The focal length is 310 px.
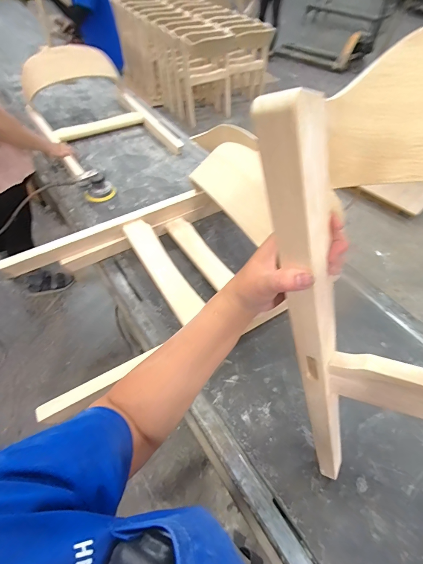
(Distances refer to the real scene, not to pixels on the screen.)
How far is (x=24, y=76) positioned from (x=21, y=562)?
1986 mm

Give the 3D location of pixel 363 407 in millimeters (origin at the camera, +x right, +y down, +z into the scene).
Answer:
(373, 309, 752)

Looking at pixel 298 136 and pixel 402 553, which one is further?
pixel 402 553

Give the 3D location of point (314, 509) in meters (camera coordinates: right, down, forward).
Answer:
(0.210, 0.465, 0.625)

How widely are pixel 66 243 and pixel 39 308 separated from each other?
103.9cm

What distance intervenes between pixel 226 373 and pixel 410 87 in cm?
66.7

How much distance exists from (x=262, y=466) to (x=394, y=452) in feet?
1.008

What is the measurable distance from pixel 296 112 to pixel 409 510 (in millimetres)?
801

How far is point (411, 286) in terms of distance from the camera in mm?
1904

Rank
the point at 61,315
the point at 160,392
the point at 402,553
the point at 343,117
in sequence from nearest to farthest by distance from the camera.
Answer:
the point at 343,117 < the point at 160,392 < the point at 402,553 < the point at 61,315

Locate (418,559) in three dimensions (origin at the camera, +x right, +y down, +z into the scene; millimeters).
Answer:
(389, 522, 573)

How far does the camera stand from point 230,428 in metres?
0.713

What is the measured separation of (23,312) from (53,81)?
1.271m

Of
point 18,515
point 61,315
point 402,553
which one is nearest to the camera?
point 18,515

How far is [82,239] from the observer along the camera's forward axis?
3.166 ft

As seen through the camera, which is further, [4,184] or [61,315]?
[61,315]

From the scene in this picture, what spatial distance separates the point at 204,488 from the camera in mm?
1232

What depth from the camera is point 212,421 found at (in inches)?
28.43

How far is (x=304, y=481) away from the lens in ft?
2.137

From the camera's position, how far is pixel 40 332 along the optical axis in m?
1.682

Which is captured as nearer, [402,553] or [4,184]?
[402,553]

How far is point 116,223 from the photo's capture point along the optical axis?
1.000 meters

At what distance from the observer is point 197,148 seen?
1.478m
